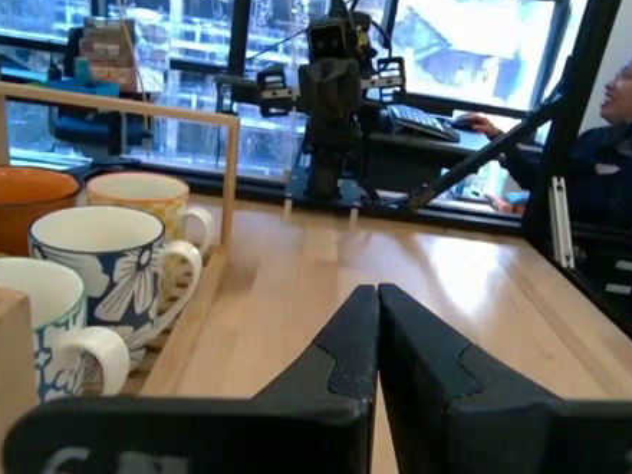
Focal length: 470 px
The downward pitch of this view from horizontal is 22°.
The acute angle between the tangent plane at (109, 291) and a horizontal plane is 89°.
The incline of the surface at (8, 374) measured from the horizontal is 85°.
